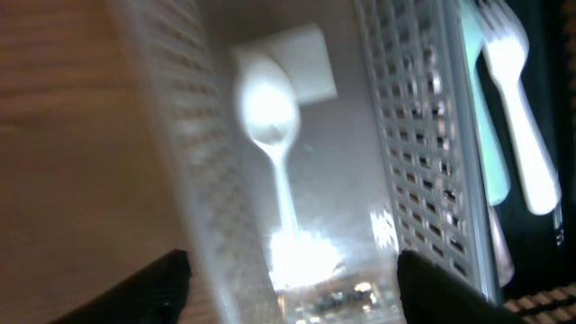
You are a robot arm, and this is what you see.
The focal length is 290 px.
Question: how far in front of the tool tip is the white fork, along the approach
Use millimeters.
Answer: Still 139 mm.

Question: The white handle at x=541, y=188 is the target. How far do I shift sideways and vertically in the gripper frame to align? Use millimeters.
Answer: The gripper should go 190 mm right and 41 mm down.

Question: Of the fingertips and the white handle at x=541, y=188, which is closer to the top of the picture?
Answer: The white handle at x=541, y=188 is closer to the top edge than the fingertips.

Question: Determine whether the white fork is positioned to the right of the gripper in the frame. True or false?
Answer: true

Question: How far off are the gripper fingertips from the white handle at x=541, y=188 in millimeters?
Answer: I estimate 226 mm.

